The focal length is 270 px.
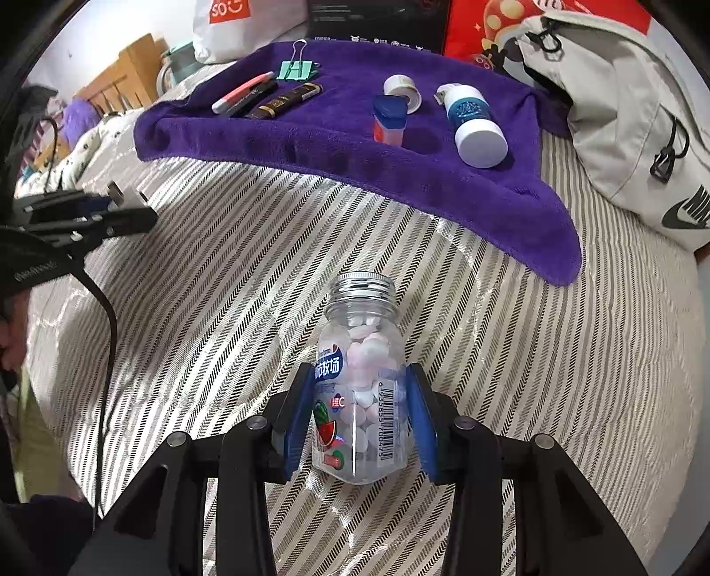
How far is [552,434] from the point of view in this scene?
0.108m

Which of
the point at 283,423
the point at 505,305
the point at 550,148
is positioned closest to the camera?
the point at 283,423

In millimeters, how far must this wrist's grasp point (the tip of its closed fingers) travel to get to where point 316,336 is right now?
30

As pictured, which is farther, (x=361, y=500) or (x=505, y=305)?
(x=505, y=305)

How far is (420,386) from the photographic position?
0.309 feet

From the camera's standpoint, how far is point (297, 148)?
14.8 centimetres

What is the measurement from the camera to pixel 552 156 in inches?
7.32

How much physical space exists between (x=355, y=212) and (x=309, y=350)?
8.4cm

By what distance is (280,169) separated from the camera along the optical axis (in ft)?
0.565

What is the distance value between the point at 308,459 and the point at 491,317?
0.380ft

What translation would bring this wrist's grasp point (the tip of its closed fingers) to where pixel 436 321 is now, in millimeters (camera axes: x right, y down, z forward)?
(37, -26, 4)

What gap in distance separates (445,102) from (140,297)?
0.277 m

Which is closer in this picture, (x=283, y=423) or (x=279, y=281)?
(x=283, y=423)

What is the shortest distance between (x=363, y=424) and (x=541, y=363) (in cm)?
10.3

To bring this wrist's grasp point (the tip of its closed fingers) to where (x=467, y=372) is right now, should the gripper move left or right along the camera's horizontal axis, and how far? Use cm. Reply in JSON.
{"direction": "right", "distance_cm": 5.1}

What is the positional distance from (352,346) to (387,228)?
0.269 ft

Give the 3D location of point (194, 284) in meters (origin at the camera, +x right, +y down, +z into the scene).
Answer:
(-0.101, -0.010, 0.144)

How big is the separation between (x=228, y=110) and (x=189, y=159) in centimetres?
6.2

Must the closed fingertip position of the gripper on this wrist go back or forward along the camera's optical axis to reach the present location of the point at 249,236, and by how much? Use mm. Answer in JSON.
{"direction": "forward", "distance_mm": 25}

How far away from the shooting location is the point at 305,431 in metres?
0.087

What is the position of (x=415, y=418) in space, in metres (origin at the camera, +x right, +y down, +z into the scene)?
(0.019, 0.042, 0.089)

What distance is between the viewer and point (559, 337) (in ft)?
0.420

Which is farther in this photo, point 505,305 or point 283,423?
point 505,305

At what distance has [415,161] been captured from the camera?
0.125 m

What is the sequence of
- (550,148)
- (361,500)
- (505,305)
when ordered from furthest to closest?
(550,148) → (505,305) → (361,500)

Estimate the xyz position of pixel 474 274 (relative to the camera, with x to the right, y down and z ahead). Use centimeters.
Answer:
(6.3, -1.5, 14.2)

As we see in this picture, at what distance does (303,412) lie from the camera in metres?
0.089
